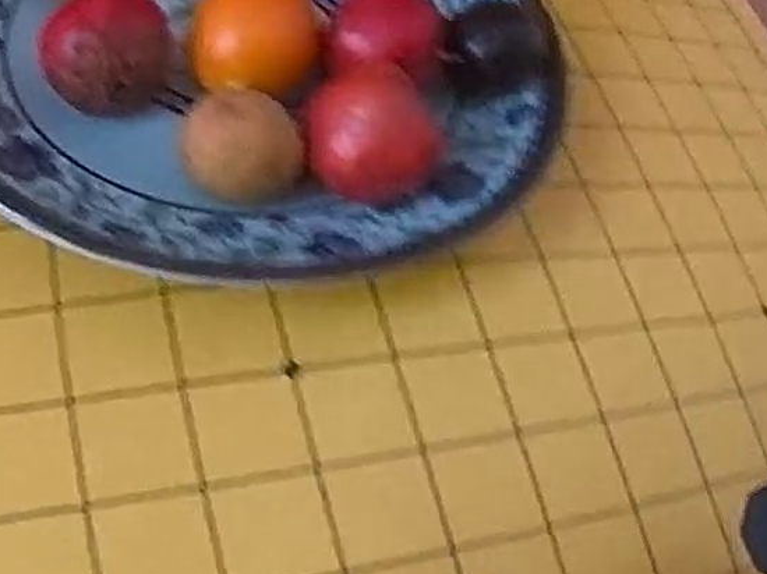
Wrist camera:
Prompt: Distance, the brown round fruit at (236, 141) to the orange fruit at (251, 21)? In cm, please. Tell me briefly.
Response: ~3.3 centimetres

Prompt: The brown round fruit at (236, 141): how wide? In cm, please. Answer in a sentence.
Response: That'd be about 2.7 centimetres.

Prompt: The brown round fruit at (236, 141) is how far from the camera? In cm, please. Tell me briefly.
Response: 17.1 centimetres, roughly.

